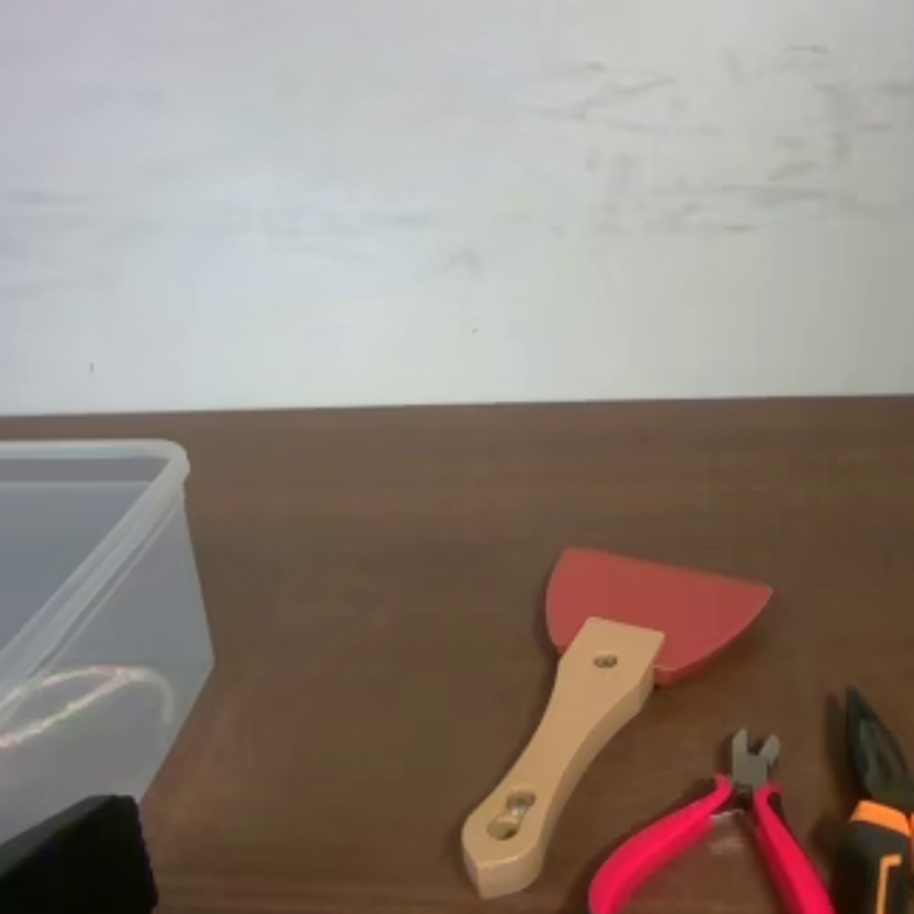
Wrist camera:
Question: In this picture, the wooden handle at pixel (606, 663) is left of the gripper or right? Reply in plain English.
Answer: Compared with the jaws, the wooden handle at pixel (606, 663) is off to the right.

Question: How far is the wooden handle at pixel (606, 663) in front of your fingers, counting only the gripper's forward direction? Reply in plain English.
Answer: The axial distance from the jaws to the wooden handle at pixel (606, 663) is 23.7 centimetres.

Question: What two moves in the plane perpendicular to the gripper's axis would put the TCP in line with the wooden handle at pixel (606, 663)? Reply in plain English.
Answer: The sideways and vertical offset from the gripper's axis to the wooden handle at pixel (606, 663) is 1.0 centimetres right and 13.9 centimetres down.

